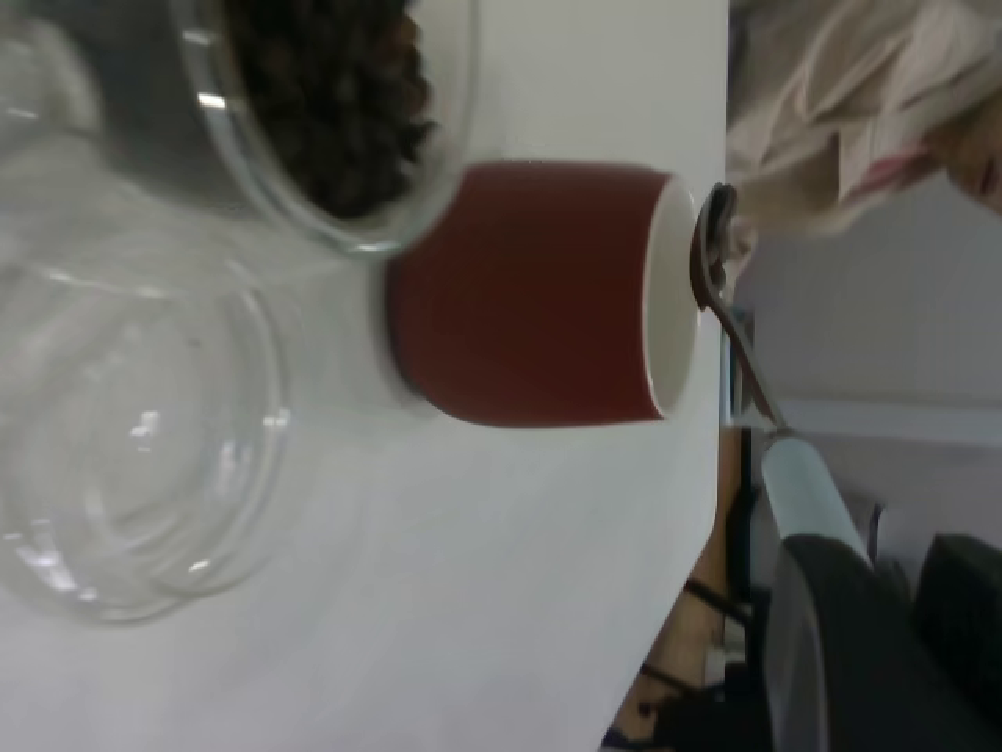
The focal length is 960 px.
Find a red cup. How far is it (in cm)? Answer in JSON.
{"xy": [544, 306], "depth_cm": 27.9}
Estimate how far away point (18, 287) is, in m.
0.18
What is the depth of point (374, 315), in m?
0.30
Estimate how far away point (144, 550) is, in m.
0.22
